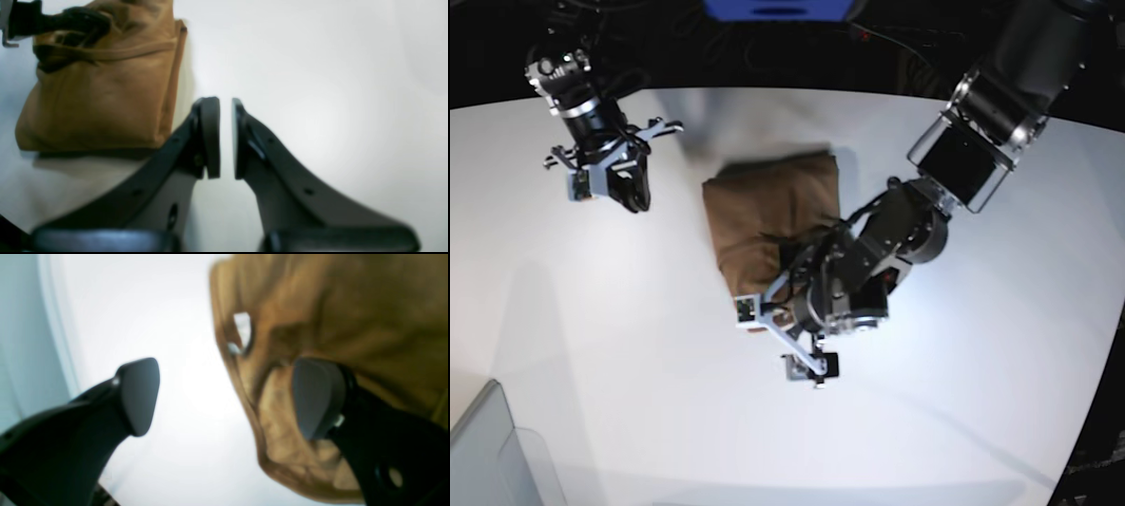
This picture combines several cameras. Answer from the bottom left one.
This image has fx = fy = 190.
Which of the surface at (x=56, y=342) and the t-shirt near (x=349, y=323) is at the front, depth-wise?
t-shirt near (x=349, y=323)
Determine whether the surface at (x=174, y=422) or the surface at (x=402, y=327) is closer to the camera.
surface at (x=402, y=327)
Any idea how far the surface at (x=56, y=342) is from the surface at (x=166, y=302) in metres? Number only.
0.411
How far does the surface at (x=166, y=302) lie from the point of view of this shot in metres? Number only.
0.203
